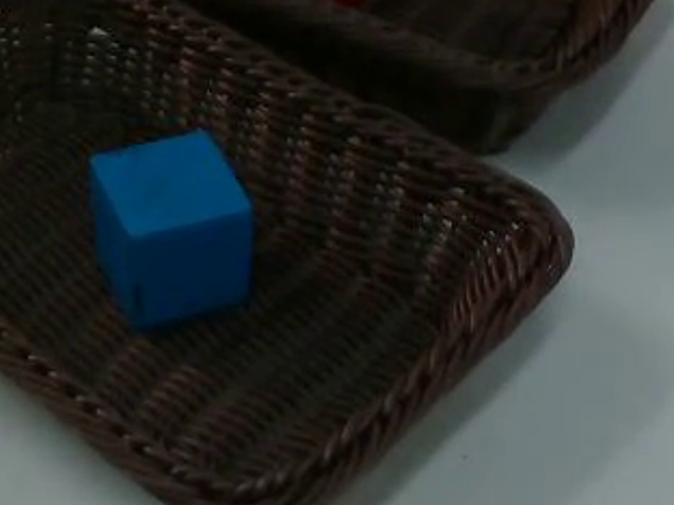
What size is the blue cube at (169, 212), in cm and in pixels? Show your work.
Physical span ≈ 6.8 cm
Edges: (153, 143), (195, 315)
Span in the image = √((195 - 153)² + (315 - 143)²) = 177 px
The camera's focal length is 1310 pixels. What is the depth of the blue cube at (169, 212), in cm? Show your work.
Depth = focal length · physical span / span in the image = 1310 · 6.8 / 177 = 50.3 cm
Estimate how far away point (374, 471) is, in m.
0.480
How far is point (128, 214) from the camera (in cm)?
47.9
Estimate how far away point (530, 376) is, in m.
0.509
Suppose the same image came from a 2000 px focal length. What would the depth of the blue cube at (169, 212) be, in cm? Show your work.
Depth = focal length · physical span / span in the image = 2000 · 6.8 / 177 = 76.8 cm
